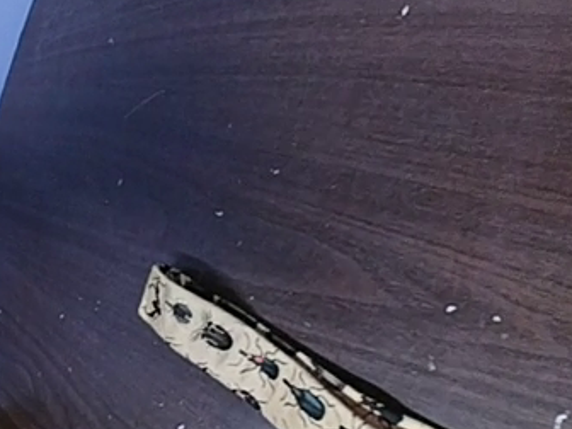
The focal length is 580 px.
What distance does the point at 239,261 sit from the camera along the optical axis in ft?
1.074

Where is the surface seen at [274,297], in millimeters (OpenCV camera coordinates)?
(-6, 44, 304)

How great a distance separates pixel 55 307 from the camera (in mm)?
463

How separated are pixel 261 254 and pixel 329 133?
75 millimetres

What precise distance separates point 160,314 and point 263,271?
0.073 meters

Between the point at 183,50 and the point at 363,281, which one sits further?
the point at 183,50

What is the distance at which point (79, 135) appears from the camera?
495 millimetres

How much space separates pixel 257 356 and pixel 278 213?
0.255 feet

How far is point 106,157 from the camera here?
452mm

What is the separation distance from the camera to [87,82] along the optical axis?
0.508m

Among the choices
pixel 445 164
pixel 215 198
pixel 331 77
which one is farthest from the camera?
pixel 215 198

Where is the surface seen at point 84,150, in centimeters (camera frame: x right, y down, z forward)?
(-17.6, -5.6, 48.3)

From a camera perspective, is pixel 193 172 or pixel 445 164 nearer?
pixel 445 164

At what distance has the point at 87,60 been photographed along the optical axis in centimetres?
51.9

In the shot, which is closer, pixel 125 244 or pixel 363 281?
pixel 363 281

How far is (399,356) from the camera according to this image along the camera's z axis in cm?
24.9

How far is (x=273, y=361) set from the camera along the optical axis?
11.15 inches

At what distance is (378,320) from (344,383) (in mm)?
34

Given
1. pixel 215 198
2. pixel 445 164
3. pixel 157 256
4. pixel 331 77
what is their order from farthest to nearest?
1. pixel 157 256
2. pixel 215 198
3. pixel 331 77
4. pixel 445 164

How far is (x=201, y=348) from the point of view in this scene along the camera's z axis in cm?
30.8

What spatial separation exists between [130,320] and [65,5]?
1.328ft

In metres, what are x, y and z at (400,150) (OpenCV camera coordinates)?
(0.055, -0.030, 0.271)
